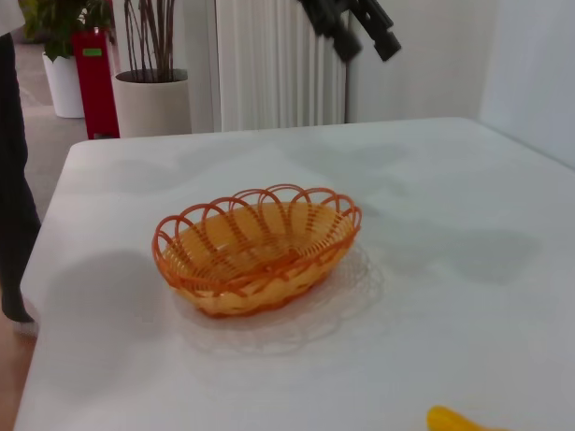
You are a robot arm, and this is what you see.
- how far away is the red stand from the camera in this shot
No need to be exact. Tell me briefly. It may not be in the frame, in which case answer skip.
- Approximately 304 centimeters.
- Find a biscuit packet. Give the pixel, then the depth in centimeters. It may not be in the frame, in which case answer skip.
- skip
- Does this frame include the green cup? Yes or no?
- no
